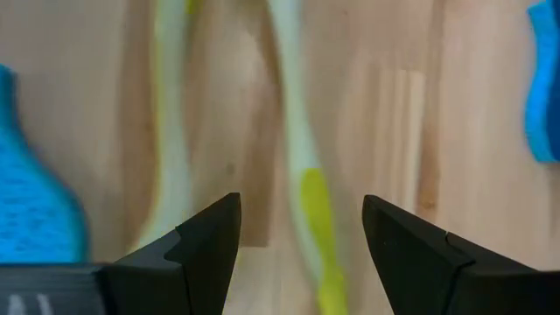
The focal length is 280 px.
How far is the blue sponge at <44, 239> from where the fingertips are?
Roughly 11.8 centimetres
